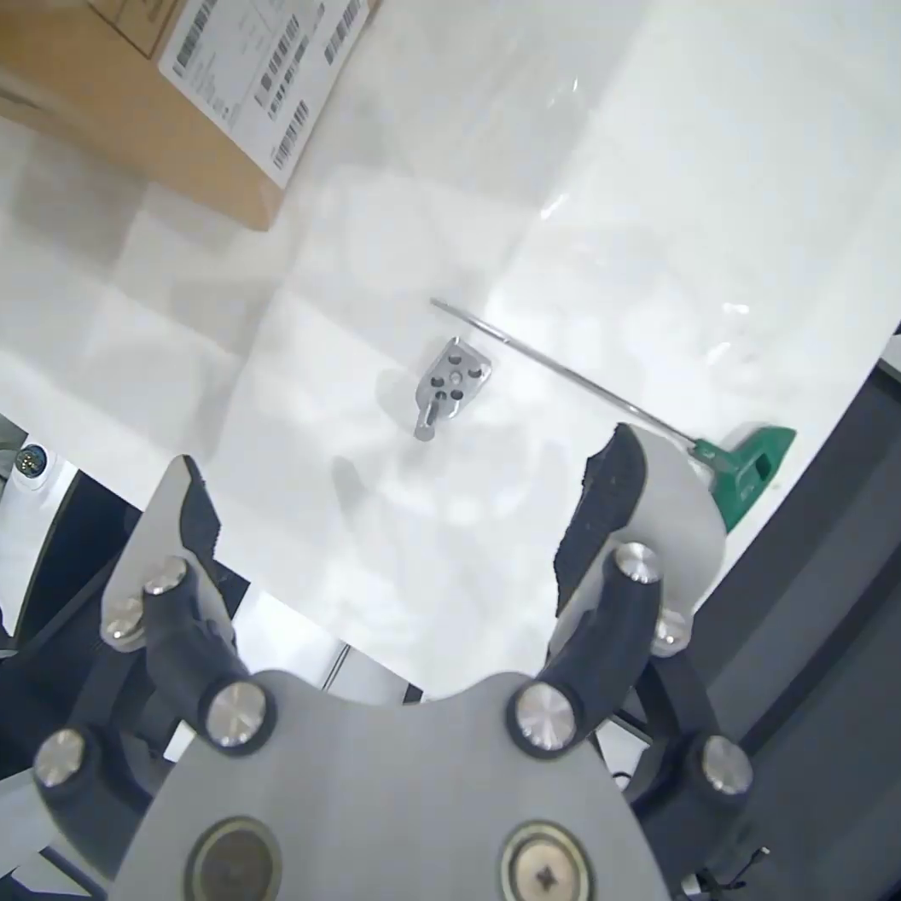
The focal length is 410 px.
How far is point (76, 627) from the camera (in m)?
0.553
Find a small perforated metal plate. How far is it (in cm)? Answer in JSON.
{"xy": [450, 385], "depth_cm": 20.7}
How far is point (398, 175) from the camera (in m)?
0.211
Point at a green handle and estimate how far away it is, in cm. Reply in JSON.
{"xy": [752, 462], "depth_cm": 18.3}
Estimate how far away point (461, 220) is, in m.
0.209
